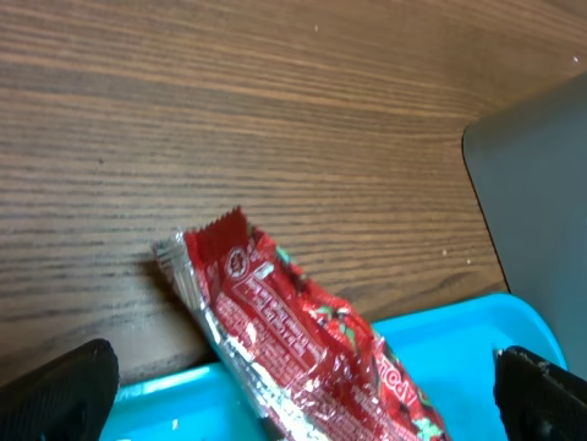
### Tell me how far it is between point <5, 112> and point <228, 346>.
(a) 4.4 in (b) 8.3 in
(a) 4.4 in

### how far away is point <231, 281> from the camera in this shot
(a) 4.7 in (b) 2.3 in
(a) 4.7 in

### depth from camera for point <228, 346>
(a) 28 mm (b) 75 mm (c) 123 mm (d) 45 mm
(c) 123 mm

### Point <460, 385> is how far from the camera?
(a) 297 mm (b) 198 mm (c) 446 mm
(b) 198 mm

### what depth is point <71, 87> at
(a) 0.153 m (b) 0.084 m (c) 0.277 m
(a) 0.153 m

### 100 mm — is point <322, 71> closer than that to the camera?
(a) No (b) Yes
(a) No

